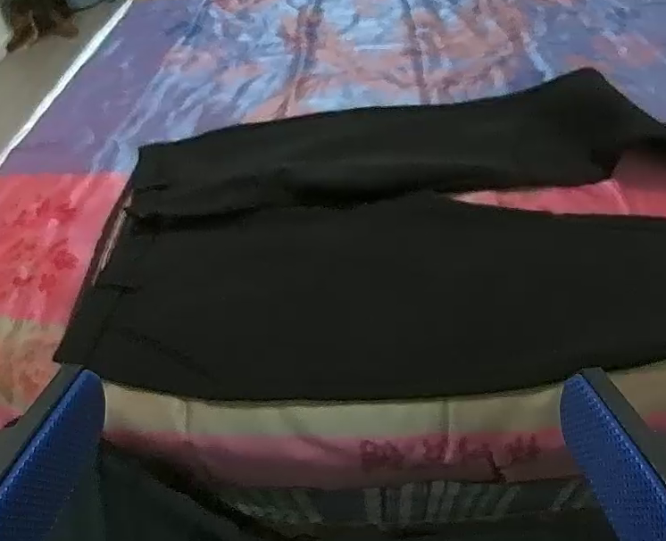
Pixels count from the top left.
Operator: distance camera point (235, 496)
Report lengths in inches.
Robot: Roughly 16.6 inches from the viewpoint.
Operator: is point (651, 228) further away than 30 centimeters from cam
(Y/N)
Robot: Y
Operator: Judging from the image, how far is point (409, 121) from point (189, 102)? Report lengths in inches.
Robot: Roughly 11.9 inches.
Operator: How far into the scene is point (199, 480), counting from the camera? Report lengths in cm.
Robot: I'd say 40.9 centimeters.
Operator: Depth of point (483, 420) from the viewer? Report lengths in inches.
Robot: Somewhere near 14.6 inches.
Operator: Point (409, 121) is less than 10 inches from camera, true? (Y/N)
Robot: N
